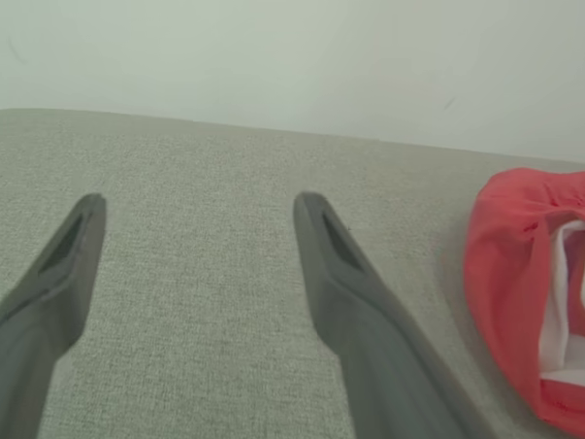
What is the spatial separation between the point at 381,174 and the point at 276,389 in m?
0.235

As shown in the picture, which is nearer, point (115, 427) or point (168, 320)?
point (115, 427)

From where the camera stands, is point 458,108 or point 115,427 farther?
point 458,108

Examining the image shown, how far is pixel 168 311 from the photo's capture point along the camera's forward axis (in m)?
0.245

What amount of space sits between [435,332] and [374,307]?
0.198m

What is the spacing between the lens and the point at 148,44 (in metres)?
0.566

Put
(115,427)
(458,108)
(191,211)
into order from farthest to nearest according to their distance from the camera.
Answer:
(458,108), (191,211), (115,427)

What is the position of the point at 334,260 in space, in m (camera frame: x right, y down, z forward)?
(0.008, 0.008, 0.094)

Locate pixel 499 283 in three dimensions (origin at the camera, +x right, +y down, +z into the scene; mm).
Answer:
(101, 31, 258)

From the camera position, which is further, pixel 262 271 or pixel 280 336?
pixel 262 271

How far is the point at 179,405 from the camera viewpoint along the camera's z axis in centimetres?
20.7

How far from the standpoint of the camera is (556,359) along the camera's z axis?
25.1cm

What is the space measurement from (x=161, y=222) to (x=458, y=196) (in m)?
0.235

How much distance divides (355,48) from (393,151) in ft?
0.667

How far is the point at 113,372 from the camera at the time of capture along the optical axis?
0.211 metres

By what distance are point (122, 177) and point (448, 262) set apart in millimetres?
233

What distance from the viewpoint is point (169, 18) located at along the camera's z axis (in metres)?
0.555

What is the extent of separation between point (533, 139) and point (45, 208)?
0.632m

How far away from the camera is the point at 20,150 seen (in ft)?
1.205

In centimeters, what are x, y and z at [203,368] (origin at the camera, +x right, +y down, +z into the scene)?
(-4.2, 7.1, 22.3)

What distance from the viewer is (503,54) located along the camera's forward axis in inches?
24.66

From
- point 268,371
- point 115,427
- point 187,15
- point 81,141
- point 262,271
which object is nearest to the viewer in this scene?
point 115,427

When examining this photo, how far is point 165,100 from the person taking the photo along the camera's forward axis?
1.985 ft
